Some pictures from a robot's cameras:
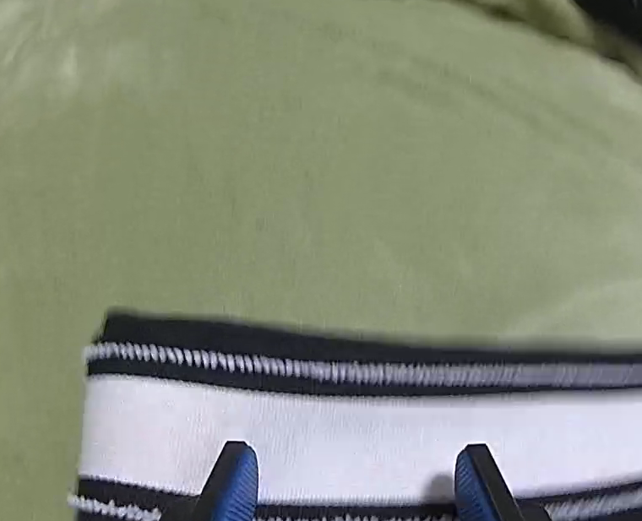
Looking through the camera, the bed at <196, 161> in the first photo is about 263 millimetres away.
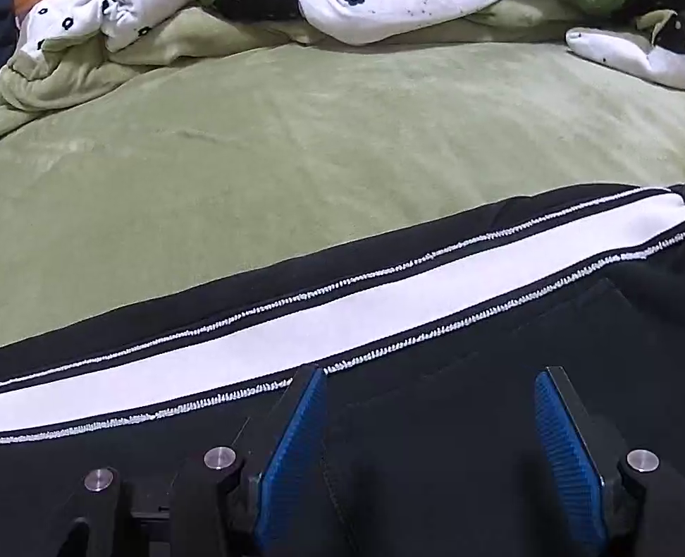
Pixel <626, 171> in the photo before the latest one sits 345 millimetres from the camera.
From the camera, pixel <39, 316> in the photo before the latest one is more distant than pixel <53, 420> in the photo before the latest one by 29 millimetres.
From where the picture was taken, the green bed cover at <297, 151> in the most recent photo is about 377 millimetres away.
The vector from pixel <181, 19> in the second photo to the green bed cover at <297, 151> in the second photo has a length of 408 millimetres.
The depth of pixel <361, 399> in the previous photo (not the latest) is 131 millimetres.
